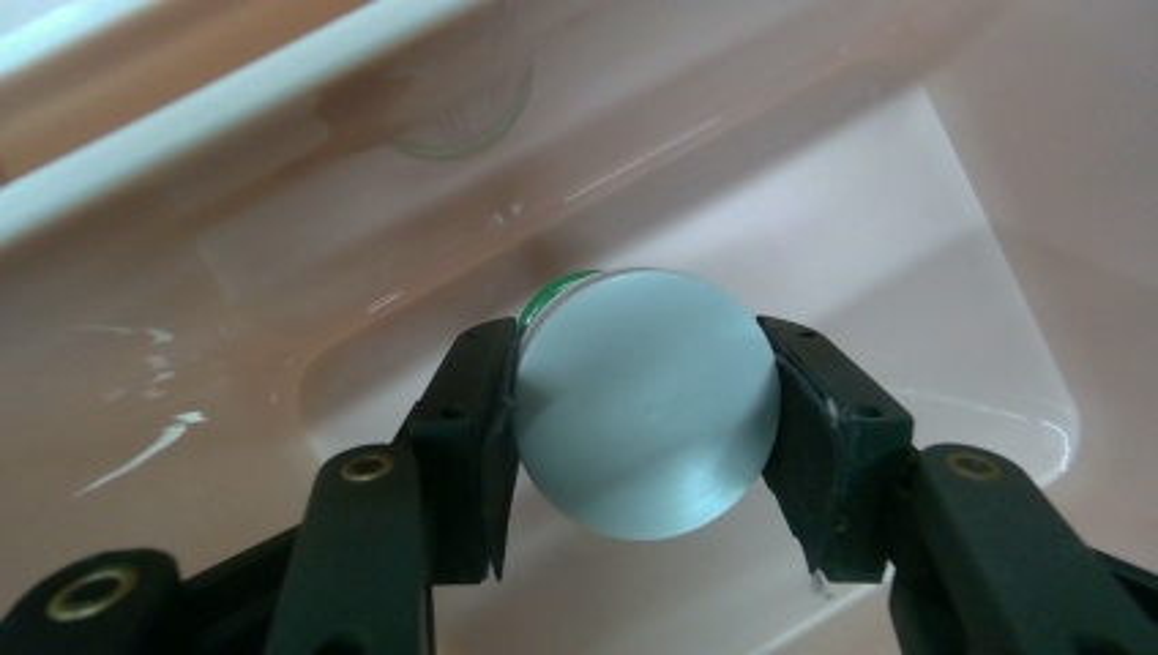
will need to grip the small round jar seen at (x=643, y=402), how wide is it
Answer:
Approx. 4 cm.
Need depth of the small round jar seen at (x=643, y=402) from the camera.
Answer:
Approx. 9 cm.
